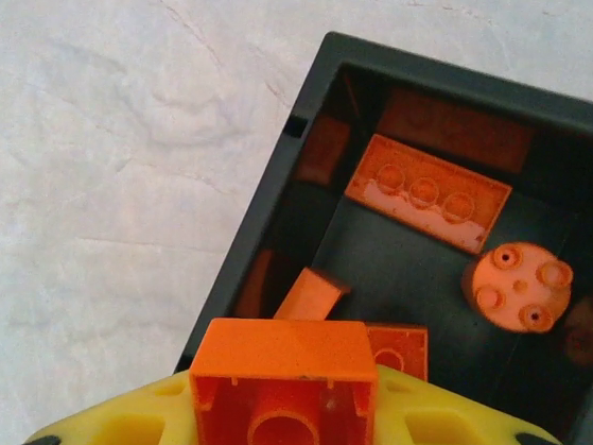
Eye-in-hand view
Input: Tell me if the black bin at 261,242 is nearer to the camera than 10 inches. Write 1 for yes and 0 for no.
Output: 1
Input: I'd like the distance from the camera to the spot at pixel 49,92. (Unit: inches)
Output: 11.0
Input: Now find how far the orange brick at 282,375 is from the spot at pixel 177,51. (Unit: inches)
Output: 9.4
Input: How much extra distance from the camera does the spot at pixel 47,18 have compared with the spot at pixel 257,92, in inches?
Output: 2.1
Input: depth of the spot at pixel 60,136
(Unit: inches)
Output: 10.6
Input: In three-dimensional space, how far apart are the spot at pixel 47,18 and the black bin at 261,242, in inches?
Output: 10.5
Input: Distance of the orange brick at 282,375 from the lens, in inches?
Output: 2.6
